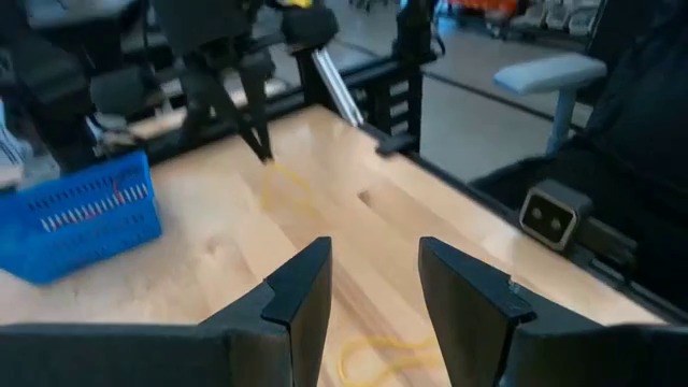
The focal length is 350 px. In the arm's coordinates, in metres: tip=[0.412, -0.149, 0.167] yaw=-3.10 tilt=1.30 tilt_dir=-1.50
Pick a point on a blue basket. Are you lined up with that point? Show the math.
Blue basket: pixel (89, 231)
Spot straight below the gripper: below the image
Error right in the image ≈ -0.279 m
Error up in the image ≈ 0.177 m
Image right, in the arm's axes = (cos(yaw), sin(yaw)) = (cos(-3.10), sin(-3.10)) = (-0.999, -0.042)
Image up, in the arm's axes = (-sin(yaw), cos(yaw)) = (0.042, -0.999)
Move = error right × image right + error up × image up = -0.279 × (-0.999, -0.042) + 0.177 × (0.042, -0.999) = (0.286, -0.165) m
New position = tip + move = (0.412, -0.149) + (0.286, -0.165) = (0.698, -0.314) m
Distance to move = √(0.286² + (-0.165)²) = 0.330 m
Lined up (within 0.02 m)? 0.330 ≥ 0.02, so no
